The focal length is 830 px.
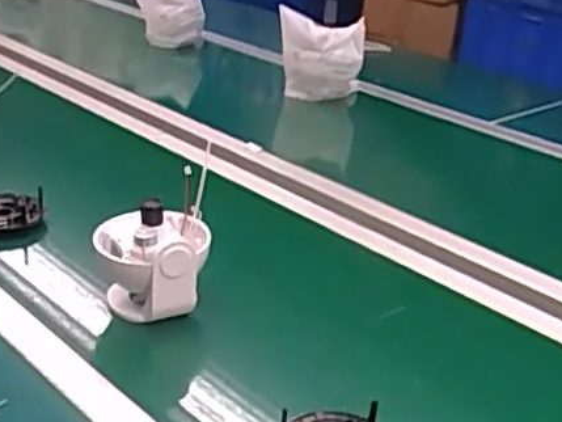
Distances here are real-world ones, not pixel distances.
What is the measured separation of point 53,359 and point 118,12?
1.660 m

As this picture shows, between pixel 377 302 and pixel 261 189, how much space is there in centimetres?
34.2

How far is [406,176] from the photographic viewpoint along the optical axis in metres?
1.778

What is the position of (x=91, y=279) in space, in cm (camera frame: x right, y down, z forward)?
(-22.8, 8.3, 98.7)

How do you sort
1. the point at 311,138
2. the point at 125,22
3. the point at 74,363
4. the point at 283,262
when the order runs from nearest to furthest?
the point at 74,363 → the point at 283,262 → the point at 311,138 → the point at 125,22

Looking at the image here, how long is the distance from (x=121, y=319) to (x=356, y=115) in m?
0.924

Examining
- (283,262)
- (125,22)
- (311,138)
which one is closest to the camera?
(283,262)

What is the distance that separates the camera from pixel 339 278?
0.952 m

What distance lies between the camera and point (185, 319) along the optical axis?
866mm

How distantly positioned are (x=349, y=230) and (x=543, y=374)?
0.348m

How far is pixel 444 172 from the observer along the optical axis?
1.765 meters

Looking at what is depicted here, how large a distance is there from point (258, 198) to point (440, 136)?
0.663 m

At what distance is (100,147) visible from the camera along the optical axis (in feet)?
4.243

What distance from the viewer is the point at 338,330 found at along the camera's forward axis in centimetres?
87.3

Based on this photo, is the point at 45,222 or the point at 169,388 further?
the point at 45,222

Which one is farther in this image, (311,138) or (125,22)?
(125,22)

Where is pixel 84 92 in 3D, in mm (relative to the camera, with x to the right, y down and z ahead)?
(-378, -228, 1579)

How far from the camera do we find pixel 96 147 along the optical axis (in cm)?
129.0

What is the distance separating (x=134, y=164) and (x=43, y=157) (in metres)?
0.139

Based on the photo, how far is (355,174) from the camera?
5.920 feet

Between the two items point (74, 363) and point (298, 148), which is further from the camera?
point (298, 148)

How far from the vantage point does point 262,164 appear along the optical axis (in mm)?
1277

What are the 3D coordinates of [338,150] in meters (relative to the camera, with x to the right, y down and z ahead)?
(0.111, -0.118, 1.619)
